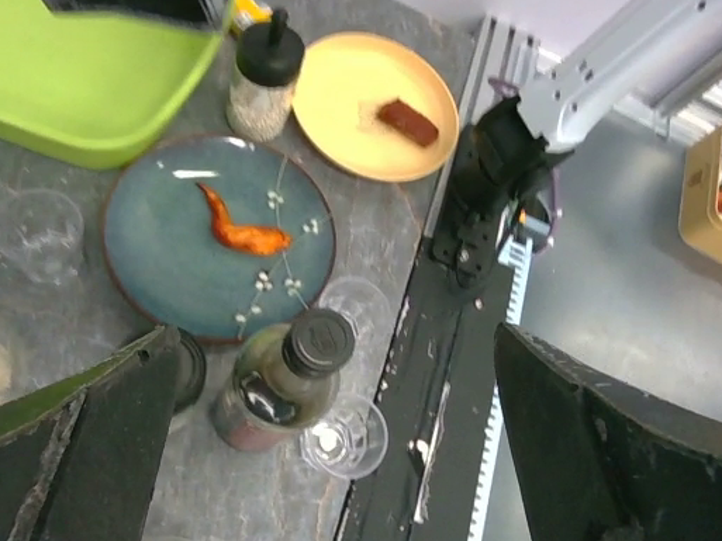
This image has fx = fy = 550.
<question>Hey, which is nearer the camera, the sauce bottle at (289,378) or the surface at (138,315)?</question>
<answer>The sauce bottle at (289,378)</answer>
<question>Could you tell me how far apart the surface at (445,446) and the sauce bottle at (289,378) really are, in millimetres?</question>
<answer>Roughly 288 mm</answer>
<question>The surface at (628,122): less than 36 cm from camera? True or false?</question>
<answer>False</answer>
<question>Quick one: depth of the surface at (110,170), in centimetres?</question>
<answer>Roughly 51.7 cm</answer>
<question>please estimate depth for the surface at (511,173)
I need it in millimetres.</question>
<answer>Roughly 527 mm</answer>
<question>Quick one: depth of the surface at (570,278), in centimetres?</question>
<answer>Roughly 64.4 cm</answer>
